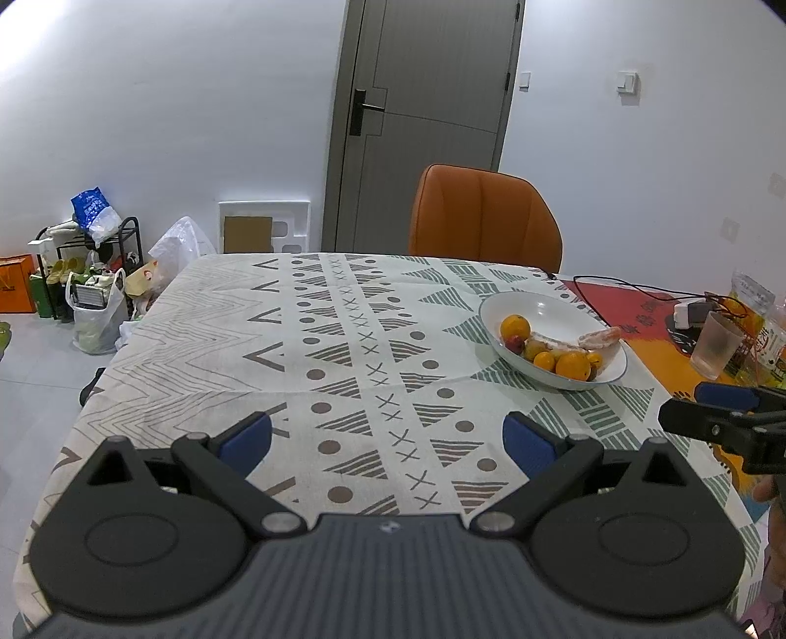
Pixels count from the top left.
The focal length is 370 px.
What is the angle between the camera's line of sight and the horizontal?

about 31°

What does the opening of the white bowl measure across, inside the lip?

about 19 cm

